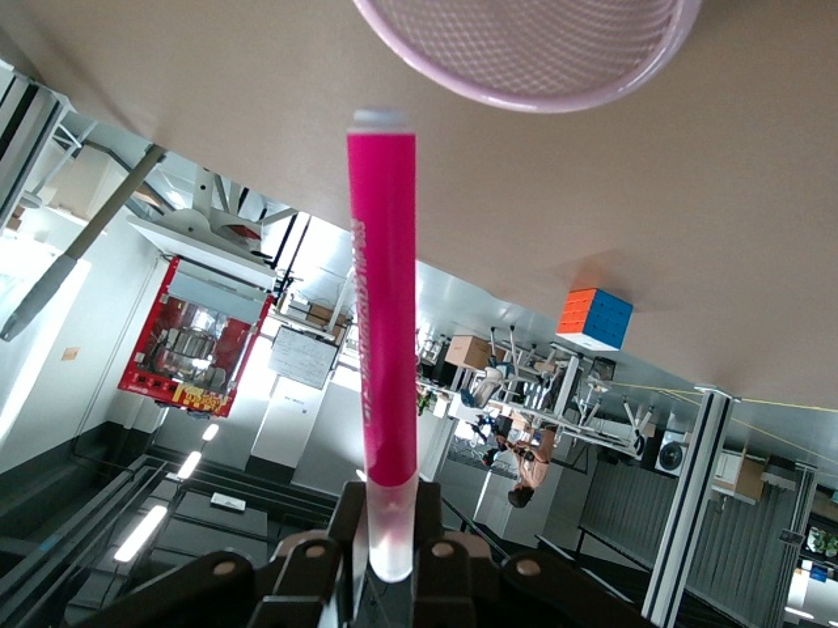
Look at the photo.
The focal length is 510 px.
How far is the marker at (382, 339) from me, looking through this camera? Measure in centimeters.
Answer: The marker at (382, 339) sits about 11.7cm away.
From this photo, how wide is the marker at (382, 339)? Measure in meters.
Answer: 0.013m
